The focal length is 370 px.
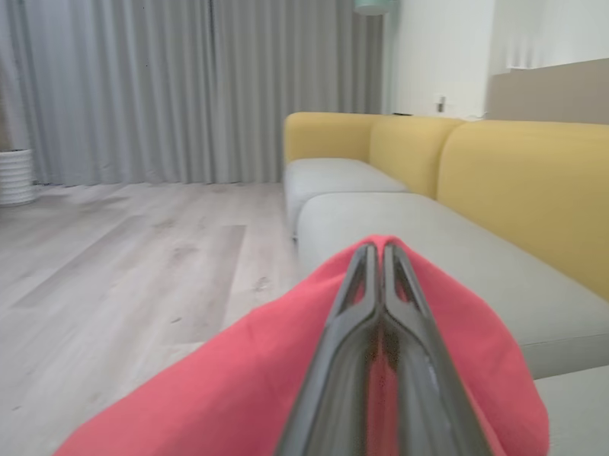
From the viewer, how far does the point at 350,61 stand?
10.905ft

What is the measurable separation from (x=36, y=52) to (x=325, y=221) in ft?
10.36

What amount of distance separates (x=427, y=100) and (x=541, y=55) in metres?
0.81

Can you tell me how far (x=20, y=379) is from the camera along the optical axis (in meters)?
1.06

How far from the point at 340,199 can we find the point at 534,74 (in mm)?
923

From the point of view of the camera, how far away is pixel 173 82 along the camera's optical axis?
3285 mm

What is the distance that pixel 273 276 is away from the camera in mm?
1580

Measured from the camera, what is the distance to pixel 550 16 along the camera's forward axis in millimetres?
1520

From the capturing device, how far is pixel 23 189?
8.984ft

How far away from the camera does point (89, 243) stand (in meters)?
2.03

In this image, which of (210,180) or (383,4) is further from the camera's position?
(210,180)

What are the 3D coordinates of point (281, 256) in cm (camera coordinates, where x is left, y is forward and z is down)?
(10.0, 179.0, 13.2)

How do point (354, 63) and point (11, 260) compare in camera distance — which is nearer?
point (11, 260)

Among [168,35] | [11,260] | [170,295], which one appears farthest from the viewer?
[168,35]

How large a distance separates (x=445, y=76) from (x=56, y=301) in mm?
2122

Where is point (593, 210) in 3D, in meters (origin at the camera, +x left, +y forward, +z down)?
(-0.640, 0.722, -0.039)

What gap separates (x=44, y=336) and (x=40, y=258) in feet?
2.42

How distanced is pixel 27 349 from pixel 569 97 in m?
1.88

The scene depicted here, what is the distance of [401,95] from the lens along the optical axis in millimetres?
2845

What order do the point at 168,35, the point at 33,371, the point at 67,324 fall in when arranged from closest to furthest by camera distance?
the point at 33,371 → the point at 67,324 → the point at 168,35

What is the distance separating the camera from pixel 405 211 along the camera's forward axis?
3.935ft

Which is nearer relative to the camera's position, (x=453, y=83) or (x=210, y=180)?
(x=453, y=83)

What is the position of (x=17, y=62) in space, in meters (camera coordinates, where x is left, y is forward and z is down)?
(2.148, 3.145, -1.257)
